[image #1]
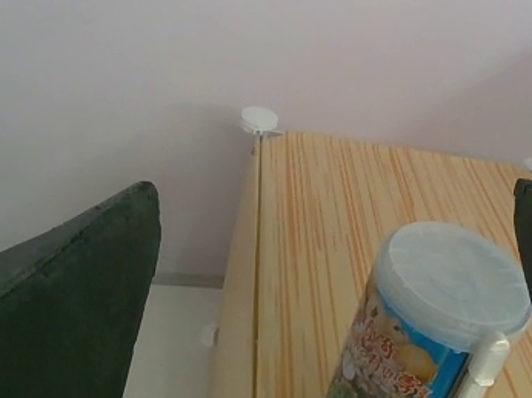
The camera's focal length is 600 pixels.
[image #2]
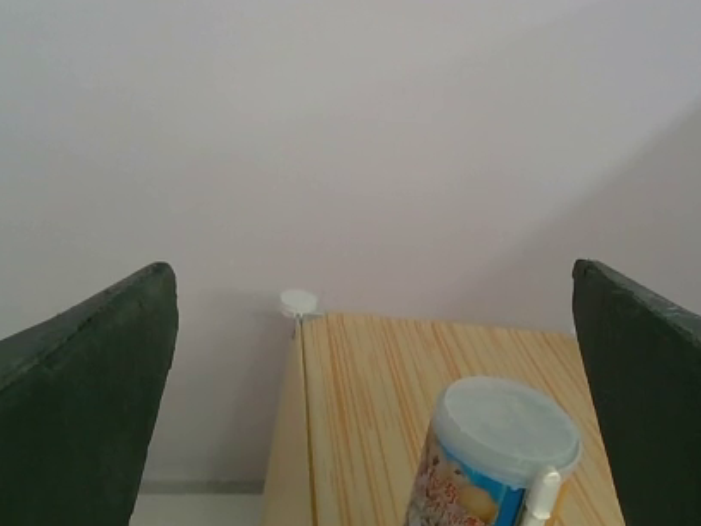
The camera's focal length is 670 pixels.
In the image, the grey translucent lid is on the right.
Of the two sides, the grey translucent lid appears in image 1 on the right.
